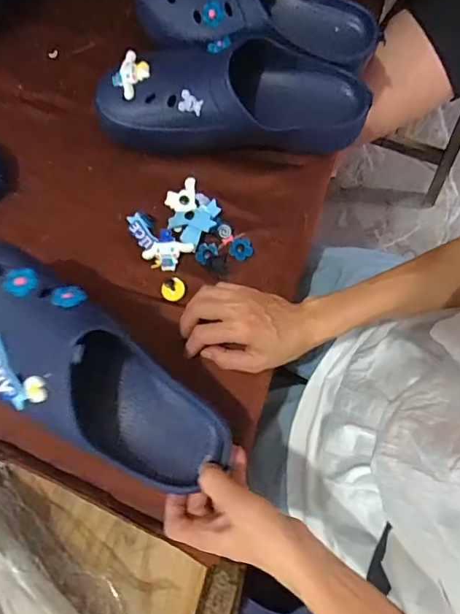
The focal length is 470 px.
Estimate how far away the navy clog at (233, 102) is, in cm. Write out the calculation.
Endpoints: (95, 95), (372, 95)
Actual size ≈ 29.9 cm
Apparent size = 372 − 95 = 277 px
Distance = focal length × actual size / apparent size = 470 × 29.9 / 277 = 50.7 cm
